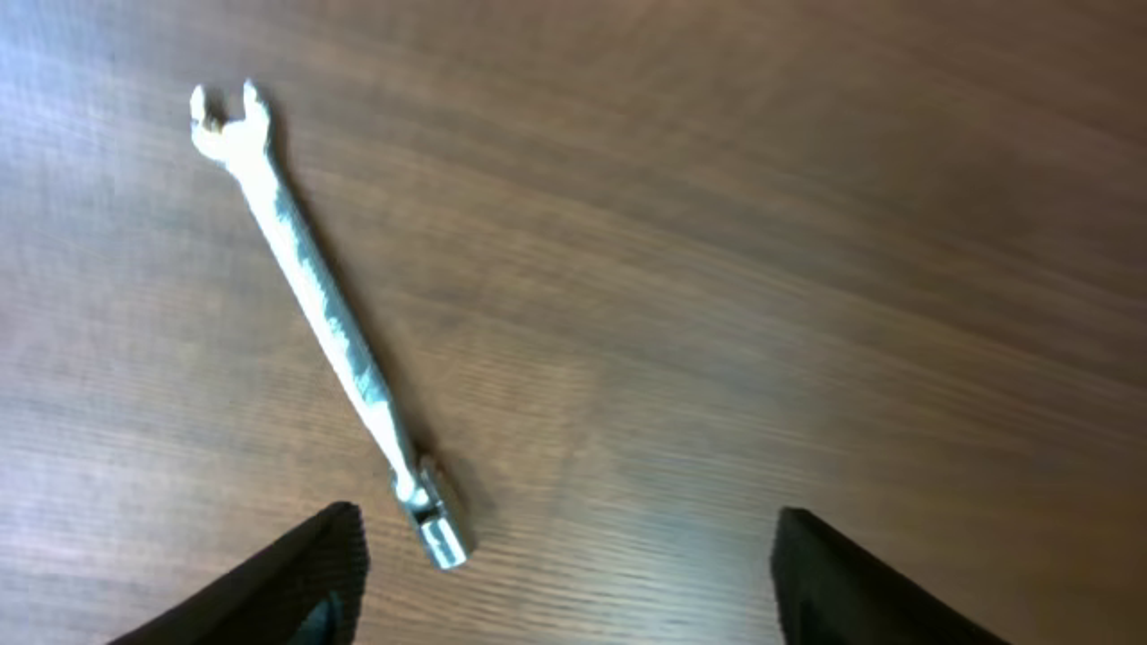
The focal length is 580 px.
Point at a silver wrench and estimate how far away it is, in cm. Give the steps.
Location: (233, 142)
Opposite edges: (230, 123), (443, 569)
Apparent size = sqrt((443 - 230)^2 + (569 - 123)^2) = 494 px
Physical size ≈ 14.3 cm
Depth = focal length * physical size / apparent size = 580 * 14.3 / 494 = 16.8 cm
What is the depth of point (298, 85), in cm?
15.8
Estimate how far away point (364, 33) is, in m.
0.157
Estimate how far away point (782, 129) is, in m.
0.179
